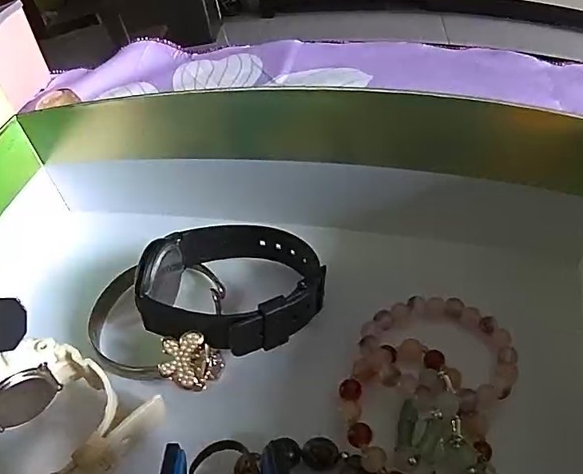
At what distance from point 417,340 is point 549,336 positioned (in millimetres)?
55

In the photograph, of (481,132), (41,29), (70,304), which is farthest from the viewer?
(41,29)

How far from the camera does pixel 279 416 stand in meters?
0.163

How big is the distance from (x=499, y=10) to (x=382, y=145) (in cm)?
167.2

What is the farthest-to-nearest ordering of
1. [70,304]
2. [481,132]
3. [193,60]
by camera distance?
1. [193,60]
2. [70,304]
3. [481,132]

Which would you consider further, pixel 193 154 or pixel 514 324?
pixel 193 154

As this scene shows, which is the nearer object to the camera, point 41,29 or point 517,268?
point 517,268

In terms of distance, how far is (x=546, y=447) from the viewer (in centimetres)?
14.0

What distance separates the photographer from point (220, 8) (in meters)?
1.640

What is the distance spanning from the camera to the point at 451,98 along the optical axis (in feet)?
0.538

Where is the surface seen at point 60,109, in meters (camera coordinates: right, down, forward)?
(-0.106, -0.064, 0.210)

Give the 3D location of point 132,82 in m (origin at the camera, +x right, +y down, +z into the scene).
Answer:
(-0.130, -0.137, 0.393)

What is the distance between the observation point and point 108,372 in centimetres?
18.6

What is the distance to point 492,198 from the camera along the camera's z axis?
0.187m

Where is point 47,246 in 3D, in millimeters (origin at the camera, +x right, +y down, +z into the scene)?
(-133, 1, 248)

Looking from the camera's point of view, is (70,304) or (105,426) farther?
(70,304)

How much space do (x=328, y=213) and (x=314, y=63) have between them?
0.616 ft

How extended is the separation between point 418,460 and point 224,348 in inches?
3.07

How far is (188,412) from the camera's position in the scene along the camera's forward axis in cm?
16.8

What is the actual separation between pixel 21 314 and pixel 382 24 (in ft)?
5.293

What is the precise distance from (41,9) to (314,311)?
3.028 meters

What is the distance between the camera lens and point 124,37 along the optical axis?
158.8cm

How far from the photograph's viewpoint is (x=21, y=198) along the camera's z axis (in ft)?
0.753
